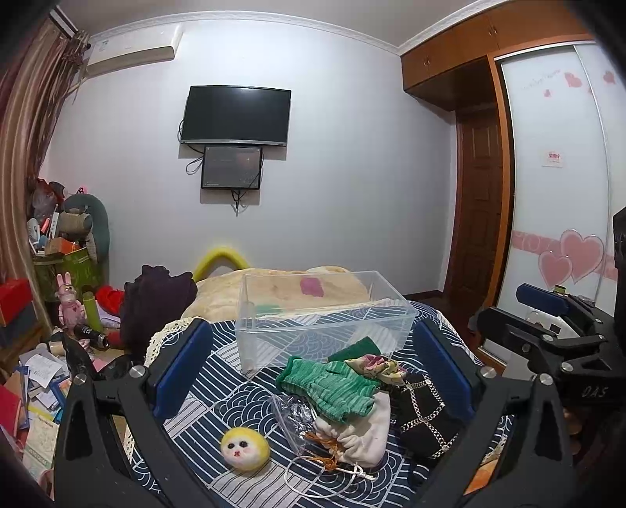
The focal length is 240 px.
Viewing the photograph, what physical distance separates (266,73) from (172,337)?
180.7 centimetres

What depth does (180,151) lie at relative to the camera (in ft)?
4.405

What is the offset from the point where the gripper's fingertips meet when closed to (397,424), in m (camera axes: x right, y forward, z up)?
(0.090, 0.067, -0.150)

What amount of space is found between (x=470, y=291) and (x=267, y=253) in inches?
73.04

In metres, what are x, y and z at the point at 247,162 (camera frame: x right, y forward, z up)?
(-0.432, 1.450, 0.586)

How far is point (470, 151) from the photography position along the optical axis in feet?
5.997

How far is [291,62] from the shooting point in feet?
4.637

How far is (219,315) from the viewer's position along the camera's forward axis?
2.117 ft

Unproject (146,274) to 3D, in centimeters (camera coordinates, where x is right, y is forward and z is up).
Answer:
(-64.3, 76.7, -8.3)

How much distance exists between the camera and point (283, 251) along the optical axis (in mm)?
1735

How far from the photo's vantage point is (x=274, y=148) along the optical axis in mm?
1548

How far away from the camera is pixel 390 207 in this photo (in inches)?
76.33

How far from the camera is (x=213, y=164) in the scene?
138.1cm

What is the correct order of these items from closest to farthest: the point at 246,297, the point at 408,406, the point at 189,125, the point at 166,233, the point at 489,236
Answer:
the point at 408,406 < the point at 246,297 < the point at 189,125 < the point at 166,233 < the point at 489,236

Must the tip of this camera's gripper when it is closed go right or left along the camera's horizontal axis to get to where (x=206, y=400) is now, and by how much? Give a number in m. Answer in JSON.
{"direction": "left", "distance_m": 0.132}

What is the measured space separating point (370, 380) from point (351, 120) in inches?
73.63

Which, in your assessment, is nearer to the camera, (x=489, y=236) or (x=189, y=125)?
(x=189, y=125)

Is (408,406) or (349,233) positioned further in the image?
(349,233)

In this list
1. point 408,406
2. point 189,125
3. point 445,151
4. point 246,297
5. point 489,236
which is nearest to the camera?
point 408,406

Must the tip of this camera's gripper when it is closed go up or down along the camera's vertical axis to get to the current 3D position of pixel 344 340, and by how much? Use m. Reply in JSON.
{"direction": "down", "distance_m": 0.078}

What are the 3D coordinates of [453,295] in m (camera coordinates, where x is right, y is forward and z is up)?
(1.420, 2.123, -0.432)

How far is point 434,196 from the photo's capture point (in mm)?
2077

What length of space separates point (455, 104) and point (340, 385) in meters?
2.625

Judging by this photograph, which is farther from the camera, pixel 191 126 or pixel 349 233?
pixel 349 233

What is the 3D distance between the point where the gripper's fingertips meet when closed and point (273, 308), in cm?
32.4

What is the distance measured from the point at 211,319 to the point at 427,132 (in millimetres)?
2323

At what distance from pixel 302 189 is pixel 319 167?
0.680 feet
